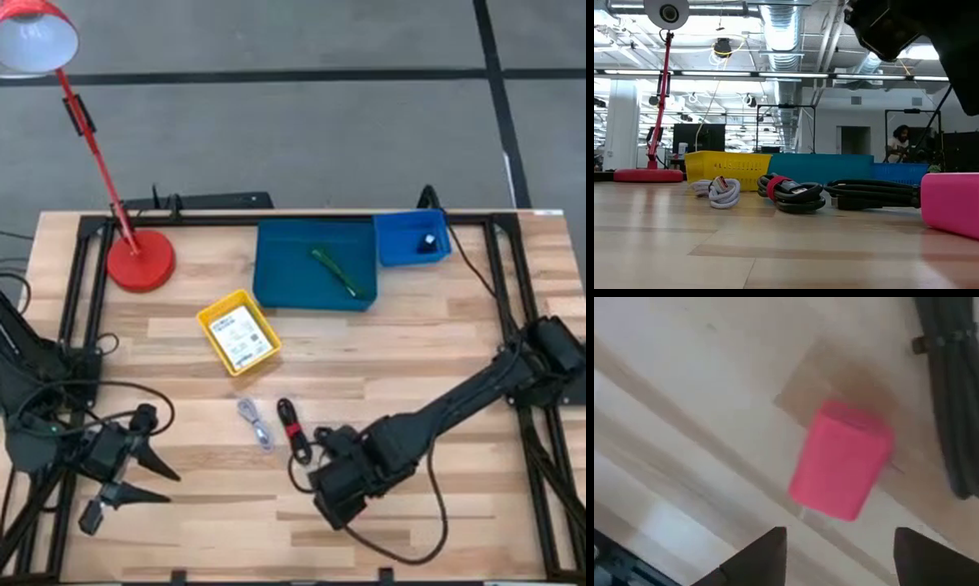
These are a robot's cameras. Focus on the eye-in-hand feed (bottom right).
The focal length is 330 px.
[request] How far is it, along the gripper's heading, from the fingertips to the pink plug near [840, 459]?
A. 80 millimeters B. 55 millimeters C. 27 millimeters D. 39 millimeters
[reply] C
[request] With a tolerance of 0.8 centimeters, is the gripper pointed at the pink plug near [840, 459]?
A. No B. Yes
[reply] A
